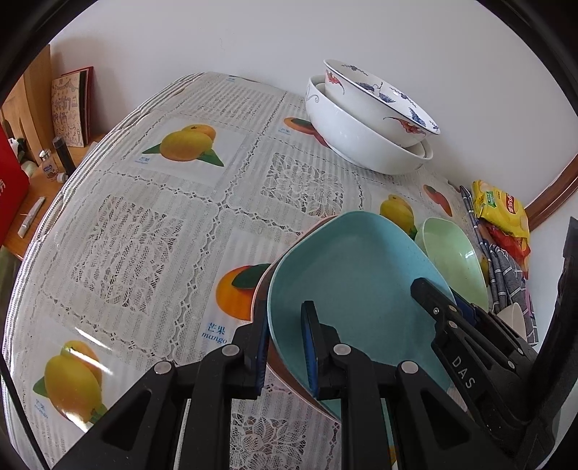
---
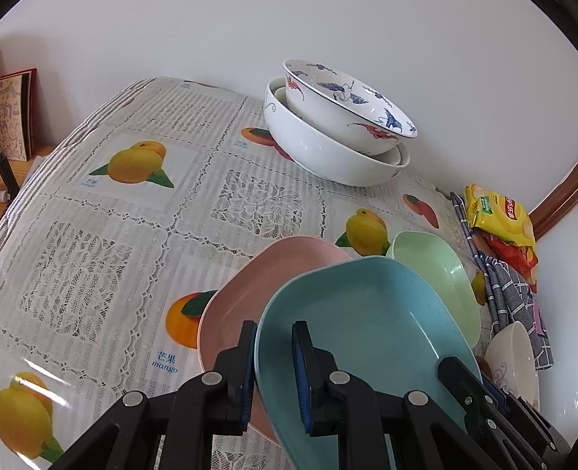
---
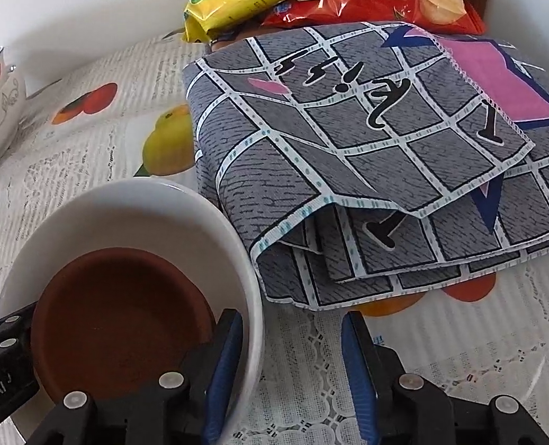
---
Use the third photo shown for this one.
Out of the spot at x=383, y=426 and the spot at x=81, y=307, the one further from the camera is the spot at x=81, y=307.
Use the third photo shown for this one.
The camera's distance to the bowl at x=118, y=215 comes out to 13.5 centimetres.
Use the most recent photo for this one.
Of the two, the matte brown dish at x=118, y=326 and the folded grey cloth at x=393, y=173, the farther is the folded grey cloth.
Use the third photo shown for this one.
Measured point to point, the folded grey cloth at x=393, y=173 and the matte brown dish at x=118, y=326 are 13.9 centimetres apart.
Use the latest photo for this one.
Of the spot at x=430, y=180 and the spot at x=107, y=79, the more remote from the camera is the spot at x=107, y=79.
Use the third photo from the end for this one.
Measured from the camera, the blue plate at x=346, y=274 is 14.8 centimetres away.
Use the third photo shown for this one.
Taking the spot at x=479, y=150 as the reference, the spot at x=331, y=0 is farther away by 9.2 centimetres.
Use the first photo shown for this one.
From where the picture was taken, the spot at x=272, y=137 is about 23.7 centimetres away.
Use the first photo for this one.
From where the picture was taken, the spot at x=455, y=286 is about 22.9 centimetres away.
